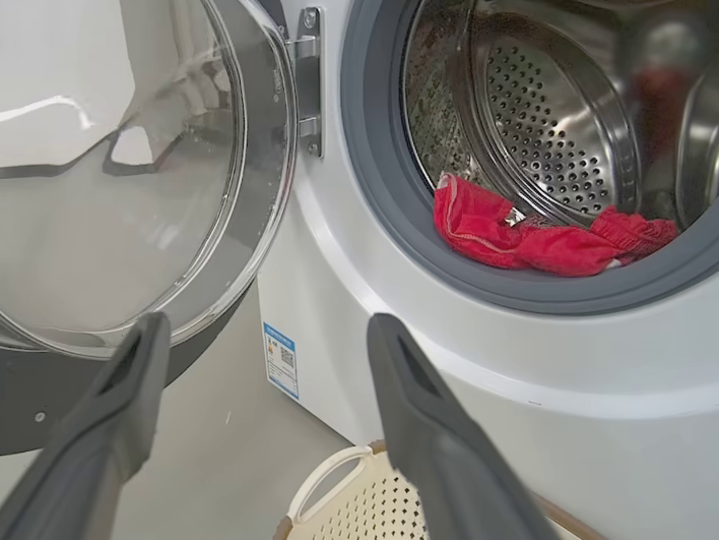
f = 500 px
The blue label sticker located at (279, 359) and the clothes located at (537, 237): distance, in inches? Straight-line distance, the blue label sticker located at (279, 359) to the clothes located at (537, 237): 15.5 inches.
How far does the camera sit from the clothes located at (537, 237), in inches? The z-distance from the camera to the clothes located at (537, 237) is 18.2 inches.
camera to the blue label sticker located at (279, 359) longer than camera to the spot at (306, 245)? Yes.
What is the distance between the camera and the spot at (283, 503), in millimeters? Seen from the camera, the spot at (283, 503) lies at a depth of 606 millimeters.
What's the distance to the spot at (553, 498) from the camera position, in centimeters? The estimated depth of the spot at (553, 498) from the camera is 47.2 centimeters.
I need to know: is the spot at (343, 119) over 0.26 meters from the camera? Yes.
